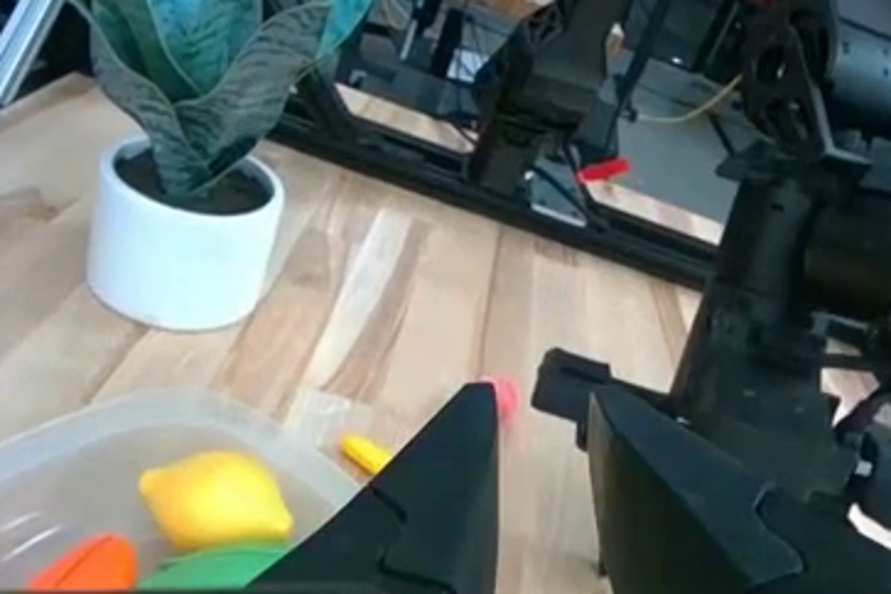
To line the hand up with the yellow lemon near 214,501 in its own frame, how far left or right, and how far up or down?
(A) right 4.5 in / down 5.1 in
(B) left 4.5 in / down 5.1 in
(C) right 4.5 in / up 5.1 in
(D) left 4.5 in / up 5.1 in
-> (B) left 4.5 in / down 5.1 in
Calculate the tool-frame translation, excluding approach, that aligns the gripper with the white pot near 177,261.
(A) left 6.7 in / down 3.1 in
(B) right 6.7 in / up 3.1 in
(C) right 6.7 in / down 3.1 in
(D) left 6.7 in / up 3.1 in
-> (A) left 6.7 in / down 3.1 in
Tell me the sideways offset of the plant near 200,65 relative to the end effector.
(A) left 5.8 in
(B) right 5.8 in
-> (A) left 5.8 in
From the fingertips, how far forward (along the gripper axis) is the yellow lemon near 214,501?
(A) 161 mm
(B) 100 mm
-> (A) 161 mm
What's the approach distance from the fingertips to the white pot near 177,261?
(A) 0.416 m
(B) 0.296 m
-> (B) 0.296 m
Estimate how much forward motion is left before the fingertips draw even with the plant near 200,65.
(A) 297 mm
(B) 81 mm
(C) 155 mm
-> (A) 297 mm
